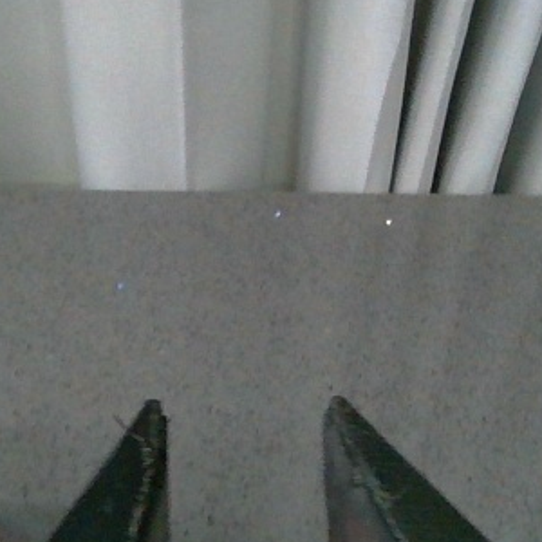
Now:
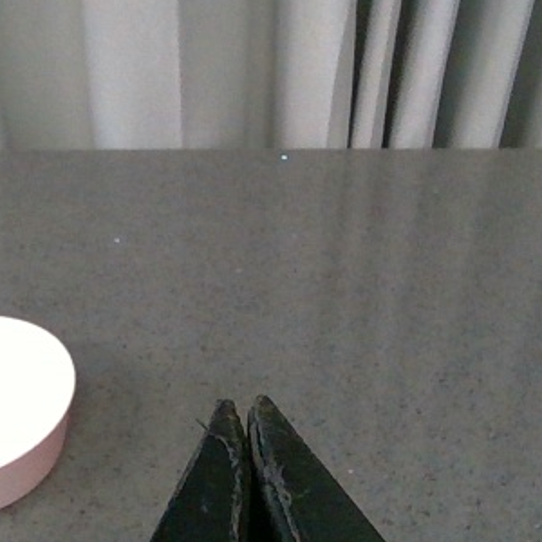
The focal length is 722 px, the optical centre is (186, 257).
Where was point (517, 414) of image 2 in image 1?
out of view
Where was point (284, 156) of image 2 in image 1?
[312, 201]
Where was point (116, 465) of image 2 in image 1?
out of view
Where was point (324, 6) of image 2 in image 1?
[370, 26]
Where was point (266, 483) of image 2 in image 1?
on the gripper
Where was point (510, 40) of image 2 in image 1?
out of view
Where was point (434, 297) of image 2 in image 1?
[514, 432]
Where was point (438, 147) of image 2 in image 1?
[501, 193]
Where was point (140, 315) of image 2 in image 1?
hidden
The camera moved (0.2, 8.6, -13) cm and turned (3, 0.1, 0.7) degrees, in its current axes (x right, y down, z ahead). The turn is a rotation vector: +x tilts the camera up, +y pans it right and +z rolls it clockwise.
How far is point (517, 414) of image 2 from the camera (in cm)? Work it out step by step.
Match in image 1: out of view, so can't triangulate
Depth ≈ 42.1 cm
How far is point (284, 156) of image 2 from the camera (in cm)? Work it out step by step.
Match in image 1: (312, 201)
Lens distortion: small
Without the rotation = (312, 201) rotated by (-3, -0.1, -0.7) degrees = (310, 237)
Parallax in y = 237 - 156 = 81 px
Pixels from centre = 237 - 257 = -20 px
Depth = (focal length · move down - pixels from centre · move ahead) / parallax = (722 · 8.6 - (-20) · (-13)) / 81 = (6209.2 - 260) / 81 = 5949.2 / 81 = 73.4 cm
